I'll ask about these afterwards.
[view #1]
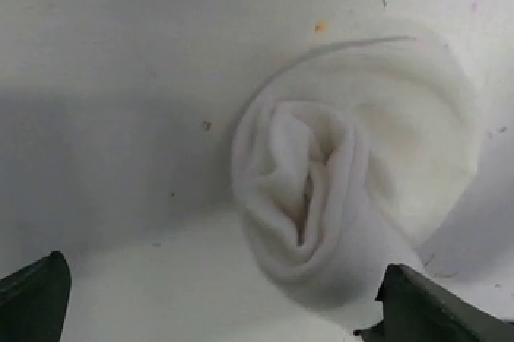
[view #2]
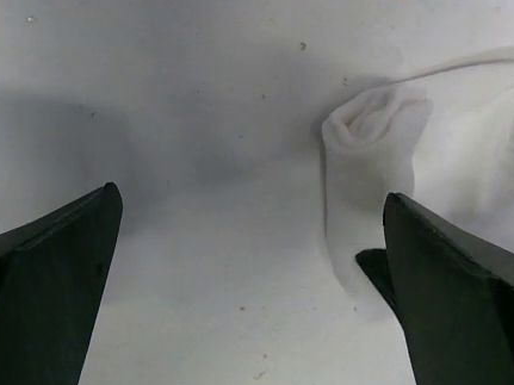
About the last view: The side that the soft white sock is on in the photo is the right.
